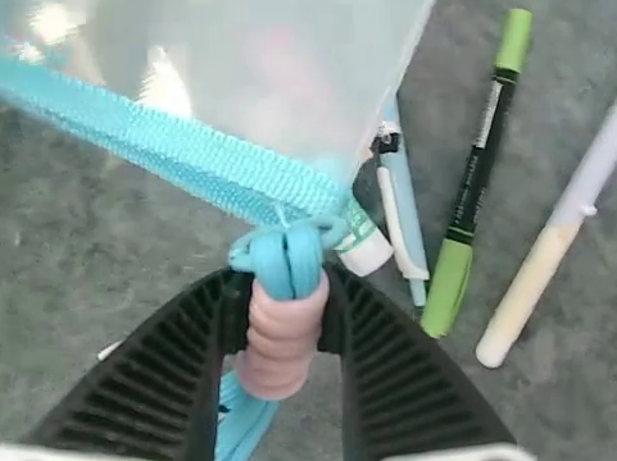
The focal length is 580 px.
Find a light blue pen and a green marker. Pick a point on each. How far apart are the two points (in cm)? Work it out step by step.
Light blue pen: at (393, 172), depth ≈ 24.1 cm
Green marker: at (447, 290), depth ≈ 23.9 cm
Difference in the image plane ≈ 5.4 cm
Depth difference = 24.1 − 23.9 = 0.2 cm
Distance = √(difference in the image plane² + depth difference²) = √(5.4² + 0.2²) = 5.4 cm
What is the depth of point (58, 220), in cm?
22.9
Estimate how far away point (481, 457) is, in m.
0.08
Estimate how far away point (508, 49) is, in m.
0.25
